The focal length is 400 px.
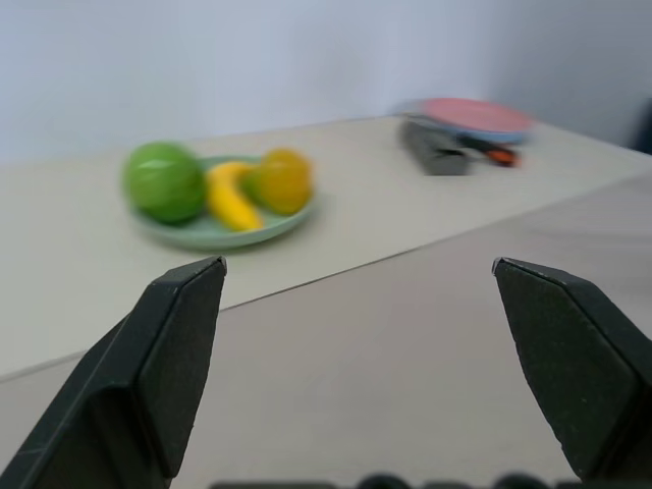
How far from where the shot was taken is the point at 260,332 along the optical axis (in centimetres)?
28.8

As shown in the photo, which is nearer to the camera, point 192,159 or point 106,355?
point 106,355

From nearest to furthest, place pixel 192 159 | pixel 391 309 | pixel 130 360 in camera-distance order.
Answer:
pixel 130 360 < pixel 391 309 < pixel 192 159

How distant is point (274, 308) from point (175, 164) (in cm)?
17.0

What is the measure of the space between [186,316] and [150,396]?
1.7cm

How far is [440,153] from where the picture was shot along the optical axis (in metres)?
0.546

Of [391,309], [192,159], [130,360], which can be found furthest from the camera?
[192,159]

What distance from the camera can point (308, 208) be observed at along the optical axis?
0.406 metres

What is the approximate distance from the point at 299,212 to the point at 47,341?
0.750 feet

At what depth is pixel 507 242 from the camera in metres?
0.410

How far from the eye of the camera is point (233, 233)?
1.153 feet

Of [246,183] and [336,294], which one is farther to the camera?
[246,183]

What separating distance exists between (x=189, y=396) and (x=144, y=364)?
0.020m

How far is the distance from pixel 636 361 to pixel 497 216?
42.9 cm

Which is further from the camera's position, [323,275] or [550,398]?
[323,275]

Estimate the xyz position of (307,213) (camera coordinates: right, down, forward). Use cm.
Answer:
(-1.9, -3.3, 40.4)

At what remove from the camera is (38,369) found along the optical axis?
0.822 feet

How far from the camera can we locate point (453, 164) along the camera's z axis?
0.554 metres

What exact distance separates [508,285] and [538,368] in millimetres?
20

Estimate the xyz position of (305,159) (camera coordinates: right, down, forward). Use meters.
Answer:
(-0.022, -0.092, 0.425)

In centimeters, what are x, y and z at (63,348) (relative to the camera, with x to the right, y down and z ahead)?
(-17.5, 6.8, 26.6)

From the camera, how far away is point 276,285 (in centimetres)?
33.3

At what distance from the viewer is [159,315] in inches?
2.71
